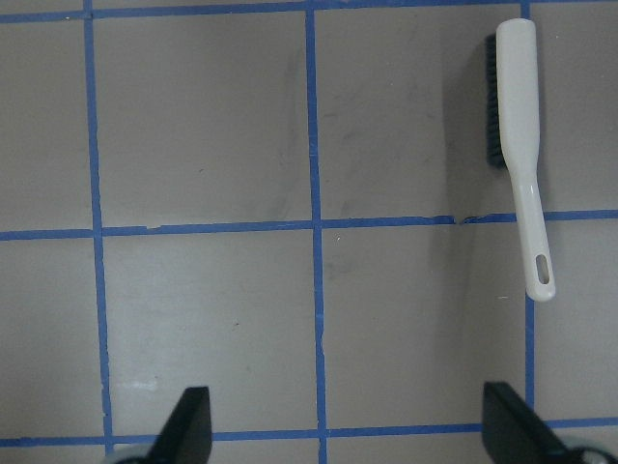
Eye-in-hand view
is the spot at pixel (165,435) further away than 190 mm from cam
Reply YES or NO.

NO.

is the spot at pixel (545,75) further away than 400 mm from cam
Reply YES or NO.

YES.

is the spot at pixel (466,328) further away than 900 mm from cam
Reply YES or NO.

NO.

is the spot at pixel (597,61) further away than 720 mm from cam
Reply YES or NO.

NO.

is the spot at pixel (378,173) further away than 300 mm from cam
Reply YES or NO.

YES.

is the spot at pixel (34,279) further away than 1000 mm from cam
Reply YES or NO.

NO.

